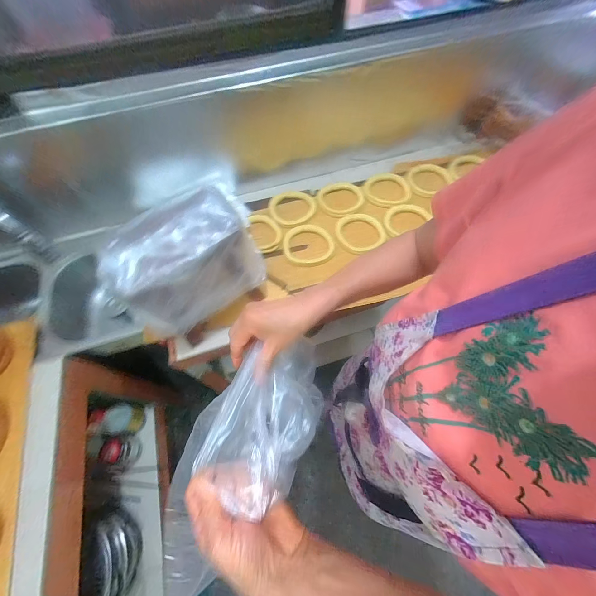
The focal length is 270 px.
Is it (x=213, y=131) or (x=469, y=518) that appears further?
(x=213, y=131)

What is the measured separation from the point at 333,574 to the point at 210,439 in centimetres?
15.8

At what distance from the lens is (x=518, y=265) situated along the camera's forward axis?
19.4 centimetres

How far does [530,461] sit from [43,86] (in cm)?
103.5

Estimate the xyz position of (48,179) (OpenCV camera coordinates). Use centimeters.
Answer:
(-68.3, -32.5, 72.8)

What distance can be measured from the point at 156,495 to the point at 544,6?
2010 millimetres

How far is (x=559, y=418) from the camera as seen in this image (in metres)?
0.15

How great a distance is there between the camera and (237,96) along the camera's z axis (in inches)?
27.17

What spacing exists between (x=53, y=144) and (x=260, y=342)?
79.5cm

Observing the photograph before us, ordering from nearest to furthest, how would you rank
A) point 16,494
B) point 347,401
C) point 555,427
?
point 555,427
point 347,401
point 16,494

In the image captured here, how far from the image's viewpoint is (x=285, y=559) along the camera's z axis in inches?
8.72

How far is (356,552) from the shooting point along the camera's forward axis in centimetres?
98.4

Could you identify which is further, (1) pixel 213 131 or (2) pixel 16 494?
(1) pixel 213 131

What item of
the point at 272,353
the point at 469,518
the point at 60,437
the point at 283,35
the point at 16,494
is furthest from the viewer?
the point at 283,35

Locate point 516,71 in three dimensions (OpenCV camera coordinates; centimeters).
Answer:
(73.3, -75.7, 89.2)

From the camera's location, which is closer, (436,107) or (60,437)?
(60,437)

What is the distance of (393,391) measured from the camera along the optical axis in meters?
0.27

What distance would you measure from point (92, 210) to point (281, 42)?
0.72 meters

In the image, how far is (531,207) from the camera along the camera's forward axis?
19.9cm

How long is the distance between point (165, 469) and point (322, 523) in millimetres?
643

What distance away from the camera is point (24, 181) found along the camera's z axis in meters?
0.71

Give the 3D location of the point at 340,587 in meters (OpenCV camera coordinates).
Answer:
(0.036, 0.240, 0.221)

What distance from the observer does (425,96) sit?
3.213 ft
